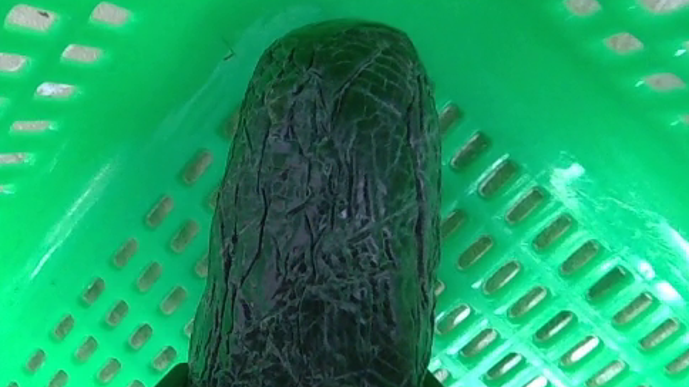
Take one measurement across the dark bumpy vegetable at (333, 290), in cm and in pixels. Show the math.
Real size ≈ 3.4 cm
Edge pixels: (207, 280), (434, 298)
Size in the image = √((434 − 207)² + (298 − 280)²) = 228 px
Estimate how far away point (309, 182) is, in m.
0.077
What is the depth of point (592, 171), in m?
0.103
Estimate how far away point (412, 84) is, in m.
0.082
